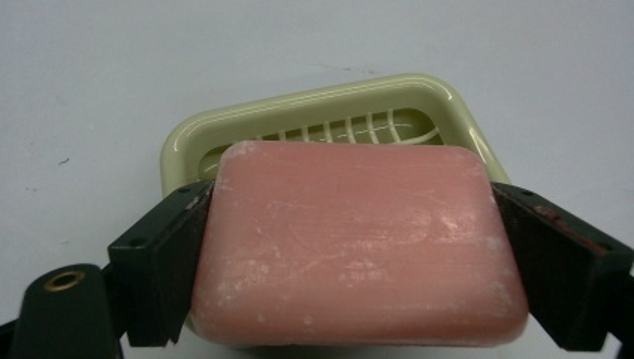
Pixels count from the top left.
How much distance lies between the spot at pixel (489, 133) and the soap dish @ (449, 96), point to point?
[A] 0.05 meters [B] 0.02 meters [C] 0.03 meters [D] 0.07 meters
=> A
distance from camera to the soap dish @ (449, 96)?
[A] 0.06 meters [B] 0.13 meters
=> B
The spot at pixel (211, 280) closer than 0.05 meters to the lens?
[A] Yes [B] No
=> B
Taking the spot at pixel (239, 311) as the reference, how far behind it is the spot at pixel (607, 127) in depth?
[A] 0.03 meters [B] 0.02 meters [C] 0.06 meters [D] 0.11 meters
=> D
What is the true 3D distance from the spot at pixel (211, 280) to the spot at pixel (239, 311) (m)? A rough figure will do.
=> 0.01 meters
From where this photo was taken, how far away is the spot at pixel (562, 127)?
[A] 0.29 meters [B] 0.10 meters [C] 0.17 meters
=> C
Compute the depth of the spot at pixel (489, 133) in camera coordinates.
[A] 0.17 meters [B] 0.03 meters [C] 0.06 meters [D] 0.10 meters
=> A
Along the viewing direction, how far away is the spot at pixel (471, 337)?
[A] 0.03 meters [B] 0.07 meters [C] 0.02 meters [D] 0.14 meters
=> B
